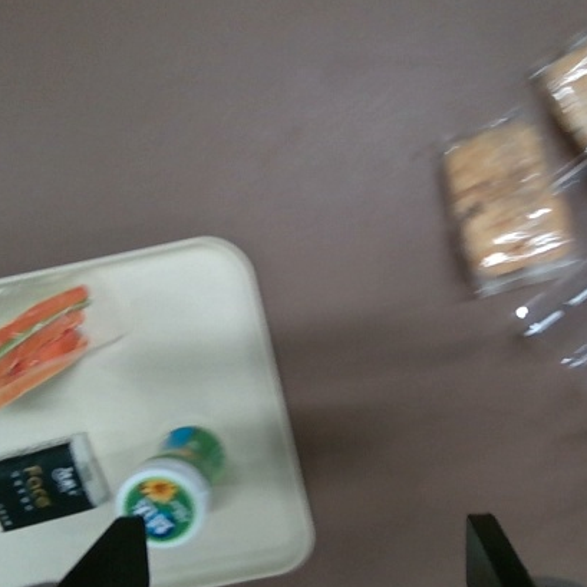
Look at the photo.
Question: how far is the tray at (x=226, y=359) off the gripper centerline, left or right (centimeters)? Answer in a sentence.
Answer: The horizontal offset in the image from the tool tip to the tray at (x=226, y=359) is 8.1 cm to the left.

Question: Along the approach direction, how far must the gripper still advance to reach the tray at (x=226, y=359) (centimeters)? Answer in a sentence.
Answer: The forward distance from the fingertips along the gripper's axis to the tray at (x=226, y=359) is 25.9 cm.

